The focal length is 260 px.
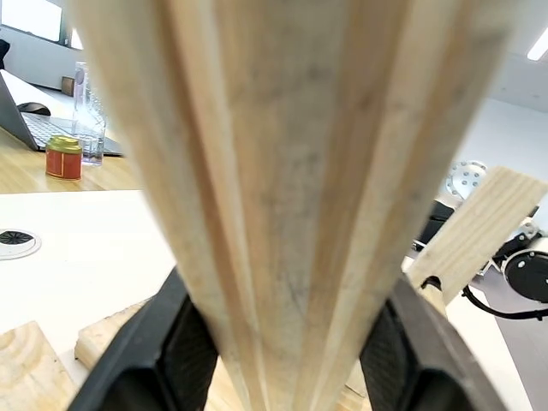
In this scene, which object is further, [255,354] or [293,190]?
[255,354]

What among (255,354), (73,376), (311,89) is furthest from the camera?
(73,376)

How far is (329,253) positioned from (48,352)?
0.759 feet

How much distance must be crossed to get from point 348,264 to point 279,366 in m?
0.037

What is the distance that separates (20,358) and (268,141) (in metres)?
0.239

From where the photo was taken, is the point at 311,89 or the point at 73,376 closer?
the point at 311,89

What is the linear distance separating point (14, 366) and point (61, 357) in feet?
0.128

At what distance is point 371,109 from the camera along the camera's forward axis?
3.7cm

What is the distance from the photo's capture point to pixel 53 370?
0.171 m

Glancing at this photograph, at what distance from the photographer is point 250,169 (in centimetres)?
4.2

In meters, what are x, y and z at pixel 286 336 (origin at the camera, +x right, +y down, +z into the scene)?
(0.001, 0.027, 0.062)

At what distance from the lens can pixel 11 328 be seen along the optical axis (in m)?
0.206

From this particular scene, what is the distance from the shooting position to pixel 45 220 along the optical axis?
338mm

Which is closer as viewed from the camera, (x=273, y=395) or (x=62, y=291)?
(x=273, y=395)

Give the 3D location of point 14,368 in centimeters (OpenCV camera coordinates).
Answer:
(-17.3, 9.3, 16.3)

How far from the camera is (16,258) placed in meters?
0.269

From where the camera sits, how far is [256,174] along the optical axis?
0.042m

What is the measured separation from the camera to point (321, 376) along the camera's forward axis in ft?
0.242

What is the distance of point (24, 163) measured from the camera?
47.9cm

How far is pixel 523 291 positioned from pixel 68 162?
29.44 inches

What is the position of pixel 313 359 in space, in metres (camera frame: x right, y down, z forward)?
(0.008, 0.035, 0.068)

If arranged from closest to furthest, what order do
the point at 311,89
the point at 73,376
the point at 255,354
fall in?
the point at 311,89, the point at 255,354, the point at 73,376

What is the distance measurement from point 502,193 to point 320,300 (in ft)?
0.699
